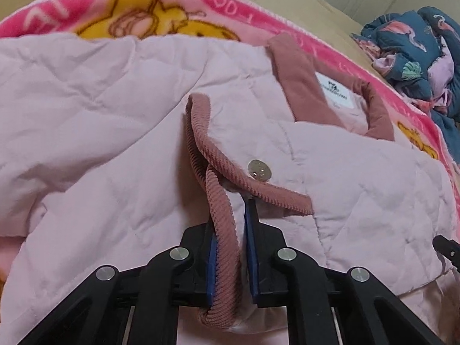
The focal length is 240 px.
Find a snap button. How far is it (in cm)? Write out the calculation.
Position in the image: (258, 169)
Opposite edges: (250, 161), (268, 180)
Span in pixels = √((268 - 250)² + (180 - 161)²) = 26 px
True span ≈ 1.5 cm
Distance = focal length × true span / span in pixels = 240 × 1.5 / 26 = 13.8 cm
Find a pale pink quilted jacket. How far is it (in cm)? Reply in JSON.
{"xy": [91, 150], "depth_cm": 12.1}
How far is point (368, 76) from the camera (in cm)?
52.5
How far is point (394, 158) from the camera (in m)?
0.22
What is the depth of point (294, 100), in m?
0.24
